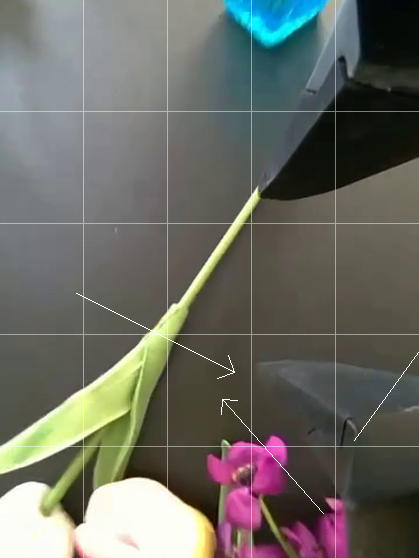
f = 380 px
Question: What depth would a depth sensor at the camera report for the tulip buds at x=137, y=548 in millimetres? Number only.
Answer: 127

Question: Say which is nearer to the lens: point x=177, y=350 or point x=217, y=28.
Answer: point x=177, y=350

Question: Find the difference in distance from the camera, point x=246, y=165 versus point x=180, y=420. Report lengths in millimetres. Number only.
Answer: 37

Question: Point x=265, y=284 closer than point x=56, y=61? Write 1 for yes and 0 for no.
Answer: 1

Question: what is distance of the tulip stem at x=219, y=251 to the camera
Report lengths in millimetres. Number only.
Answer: 183

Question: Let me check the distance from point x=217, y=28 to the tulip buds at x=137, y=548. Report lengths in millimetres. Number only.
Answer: 261

